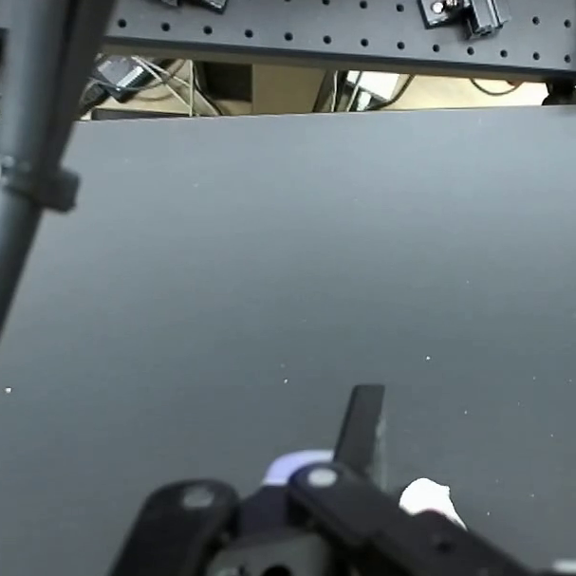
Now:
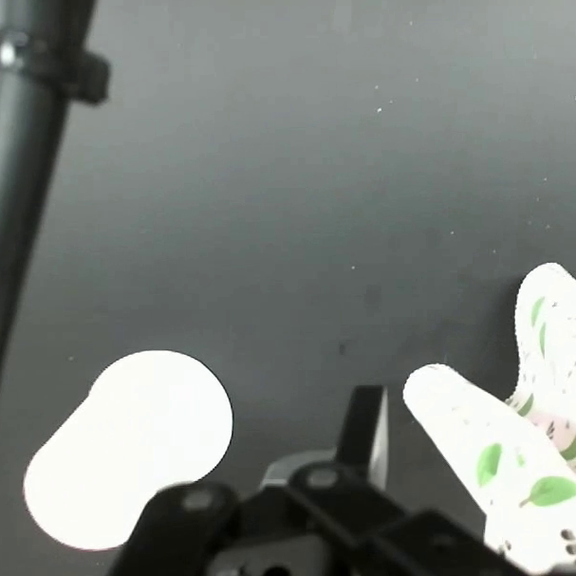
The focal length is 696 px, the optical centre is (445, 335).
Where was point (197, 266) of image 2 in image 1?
hidden
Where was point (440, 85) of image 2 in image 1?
[329, 359]
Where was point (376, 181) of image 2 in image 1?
[285, 432]
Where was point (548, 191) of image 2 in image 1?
[413, 423]
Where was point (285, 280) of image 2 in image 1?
hidden
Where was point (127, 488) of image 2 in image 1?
out of view
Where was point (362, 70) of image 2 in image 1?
[270, 355]
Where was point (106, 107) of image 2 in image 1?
[72, 402]
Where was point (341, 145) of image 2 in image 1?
[257, 409]
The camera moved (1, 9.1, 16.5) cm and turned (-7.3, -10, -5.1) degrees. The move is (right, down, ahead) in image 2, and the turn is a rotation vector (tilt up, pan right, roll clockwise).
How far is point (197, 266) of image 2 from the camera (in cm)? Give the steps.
Same point in image 1: hidden, so can't triangulate
Depth by eye ≈ 42.7 cm
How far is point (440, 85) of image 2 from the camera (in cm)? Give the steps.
Same point in image 1: (329, 359)
Lens distortion: small
Corrected for the turn = (329, 359) rotated by (7.3, 10, 5.1) degrees = (454, 265)
Parallax in y = 265 - 85 = 180 px
Pixels from centre = 265 - 335 = -70 px
Depth = (focal length * move down - pixels from centre * move ahead) / parallax = (696 * 9.1 - (-70) * 16.5) / 180 = (6333.6 - (-1155)) / 180 = 7488.6 / 180 = 41.6 cm
